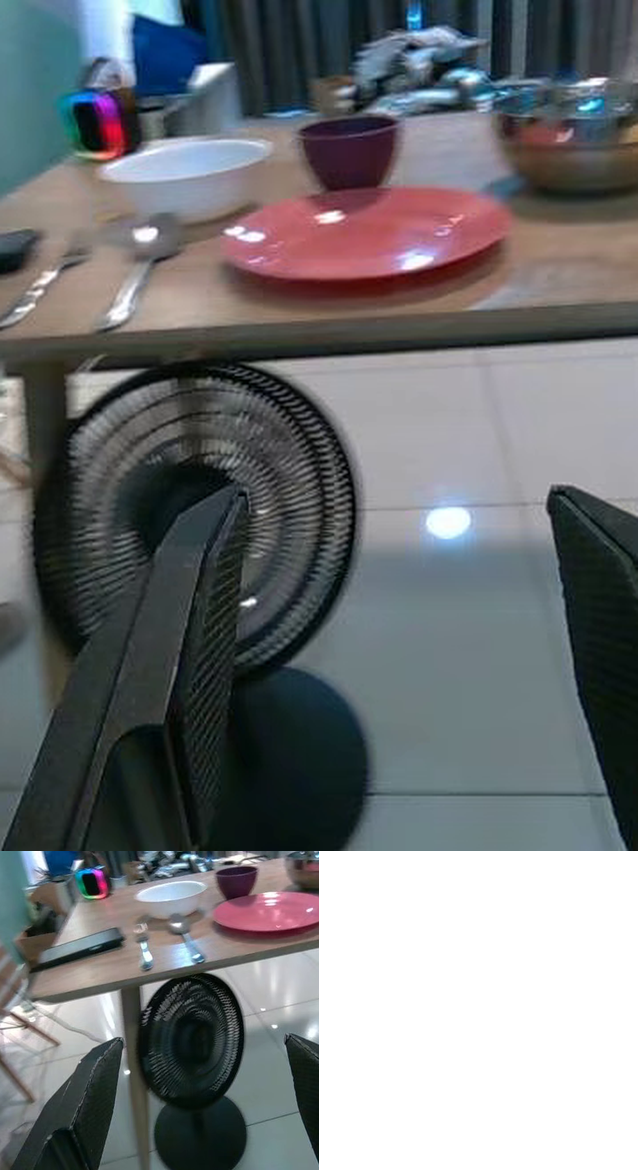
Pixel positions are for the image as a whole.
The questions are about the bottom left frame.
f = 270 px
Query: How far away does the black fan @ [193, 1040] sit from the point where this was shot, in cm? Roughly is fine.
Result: approximately 61 centimetres
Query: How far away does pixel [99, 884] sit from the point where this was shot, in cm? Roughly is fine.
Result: approximately 82 centimetres
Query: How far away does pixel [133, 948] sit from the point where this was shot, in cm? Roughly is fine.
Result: approximately 49 centimetres
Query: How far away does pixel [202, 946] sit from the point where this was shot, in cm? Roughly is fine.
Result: approximately 45 centimetres
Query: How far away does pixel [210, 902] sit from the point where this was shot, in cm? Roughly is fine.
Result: approximately 63 centimetres
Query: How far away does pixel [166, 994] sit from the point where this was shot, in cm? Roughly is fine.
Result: approximately 56 centimetres
